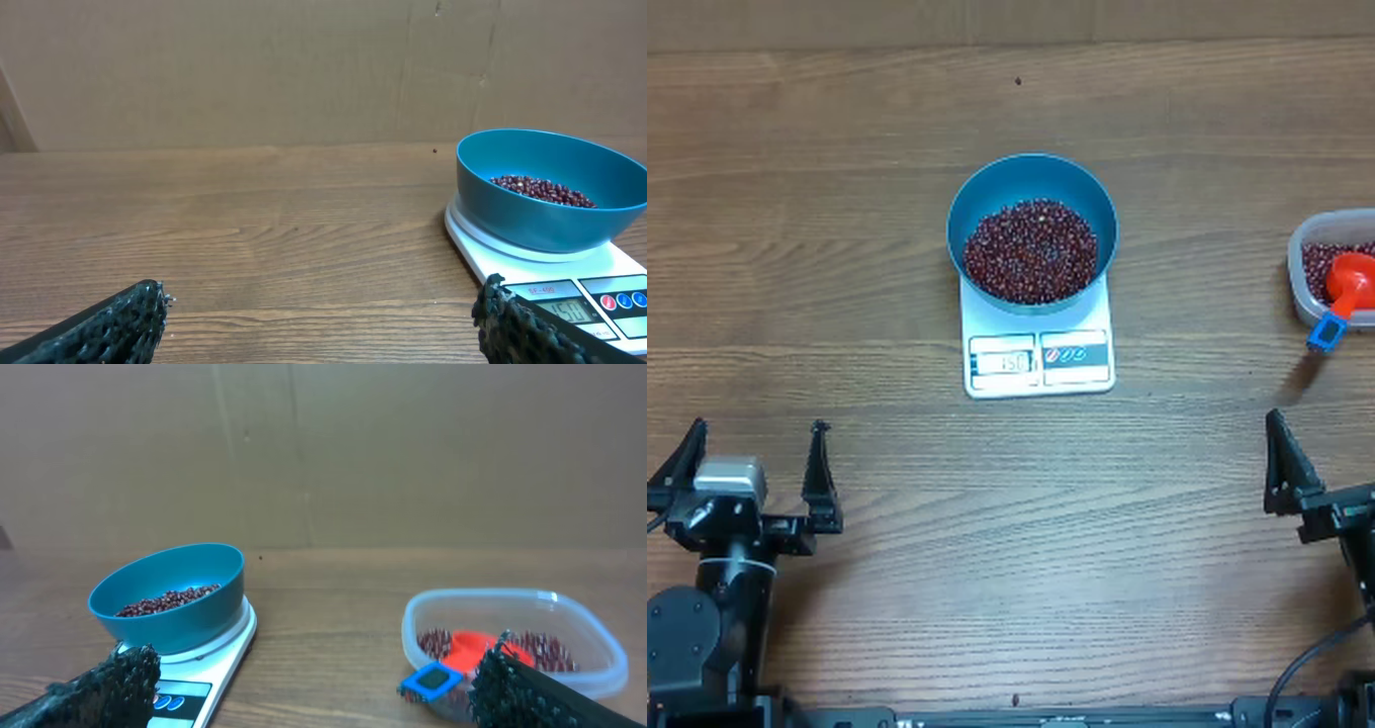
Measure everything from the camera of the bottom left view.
Query: With 0.28 m more along my pointing direction, would I still be short of the scoop located at (471, 647)?
Result: no
Query: Lateral offset, tool tip to the bowl located at (173, 621) (m)?
Result: left: 0.140 m
Query: How far should I advance the hand so its fingertips are level with the bowl located at (173, 621) (m)?
Result: roughly 0.178 m
Query: Should the end effector go left or right so it's aligned with the scoop located at (471, 647)?
Result: right
